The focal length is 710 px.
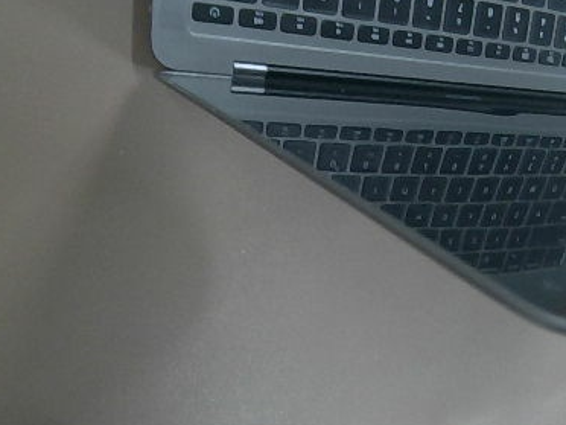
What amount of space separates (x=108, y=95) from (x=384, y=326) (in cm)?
18.1

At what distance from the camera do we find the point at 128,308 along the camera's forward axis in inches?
11.61

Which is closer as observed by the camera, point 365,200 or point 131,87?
point 365,200

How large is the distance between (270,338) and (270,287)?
26 mm

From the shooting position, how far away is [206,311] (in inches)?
12.31

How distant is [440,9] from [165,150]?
14.5 cm

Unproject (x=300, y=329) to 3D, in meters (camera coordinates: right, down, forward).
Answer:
(0.008, 0.056, 0.339)

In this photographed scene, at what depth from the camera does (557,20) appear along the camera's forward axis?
367 millimetres

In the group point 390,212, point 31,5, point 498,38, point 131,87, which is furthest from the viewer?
point 498,38

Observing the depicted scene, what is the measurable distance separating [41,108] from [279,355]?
0.154 metres

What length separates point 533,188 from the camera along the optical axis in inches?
8.27

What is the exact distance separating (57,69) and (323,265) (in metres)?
0.147

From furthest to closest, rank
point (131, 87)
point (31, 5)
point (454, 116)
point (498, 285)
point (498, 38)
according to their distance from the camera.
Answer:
point (498, 38)
point (454, 116)
point (131, 87)
point (31, 5)
point (498, 285)

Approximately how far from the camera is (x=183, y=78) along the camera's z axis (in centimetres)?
28.0

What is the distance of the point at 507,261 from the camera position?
146 millimetres

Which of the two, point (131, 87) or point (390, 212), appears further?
point (131, 87)

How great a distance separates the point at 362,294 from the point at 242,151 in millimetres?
101

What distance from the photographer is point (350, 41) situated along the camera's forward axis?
311 millimetres

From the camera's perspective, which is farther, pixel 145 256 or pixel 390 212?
pixel 145 256

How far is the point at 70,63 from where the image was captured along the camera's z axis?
0.264 metres

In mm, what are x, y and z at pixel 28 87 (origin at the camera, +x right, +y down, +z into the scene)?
(-90, -44, 259)

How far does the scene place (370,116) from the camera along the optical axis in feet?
0.923

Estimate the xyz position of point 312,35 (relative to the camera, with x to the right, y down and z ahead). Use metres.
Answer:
(0.013, -0.075, 0.302)
